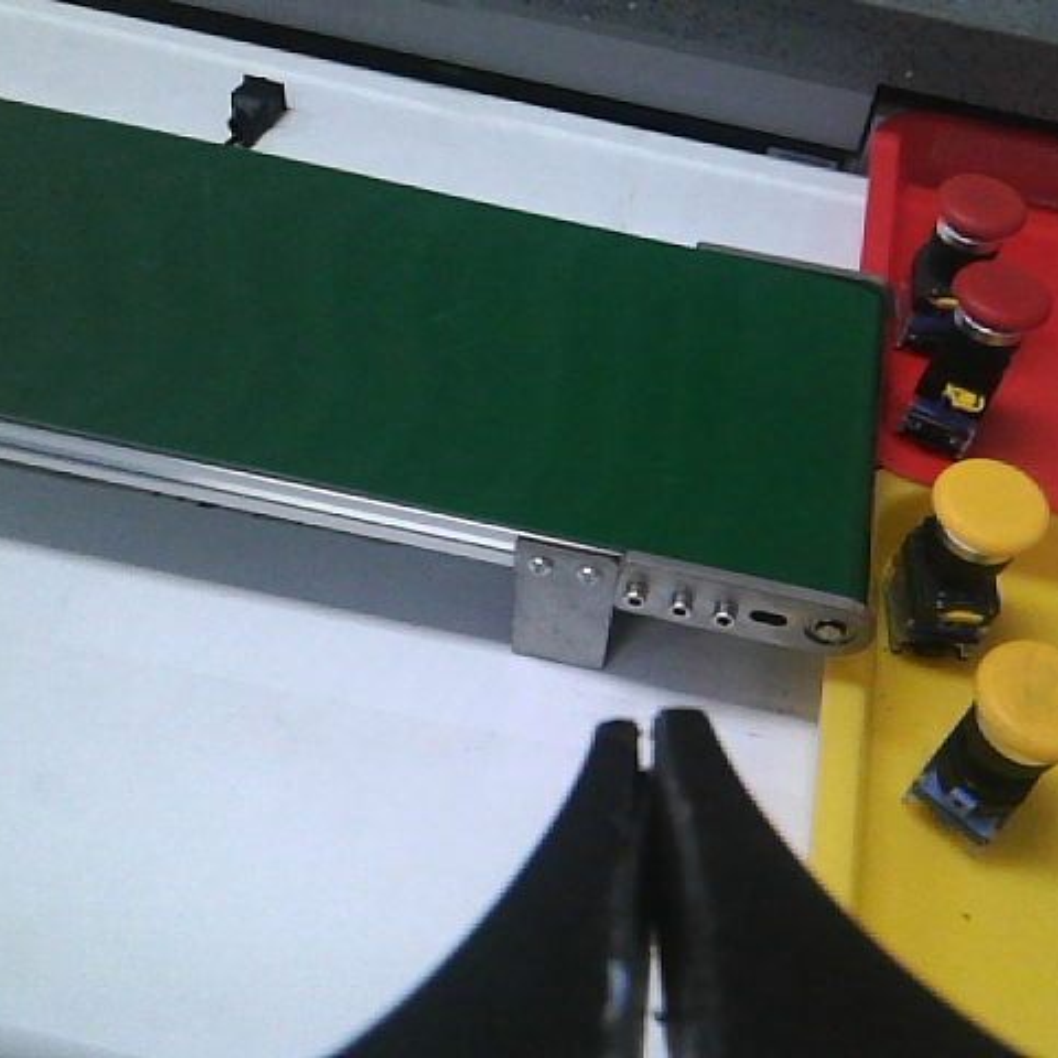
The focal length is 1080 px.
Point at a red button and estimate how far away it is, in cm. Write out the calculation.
Pixel: (981, 208)
Endpoints: (940, 208), (1026, 208)
Span in pixels = 1026 - 940 = 86 px
True span ~ 3.5 cm
Depth = focal length * true span / span in pixels = 1080 * 3.5 / 86 = 44.0 cm
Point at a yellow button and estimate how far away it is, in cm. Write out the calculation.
Pixel: (1039, 699)
Endpoints: (1041, 642), (1041, 763)
Span in pixels = 763 - 642 = 121 px
True span ~ 3.5 cm
Depth = focal length * true span / span in pixels = 1080 * 3.5 / 121 = 31.2 cm
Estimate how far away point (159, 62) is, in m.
0.573
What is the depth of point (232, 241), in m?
0.392
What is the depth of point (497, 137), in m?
0.566
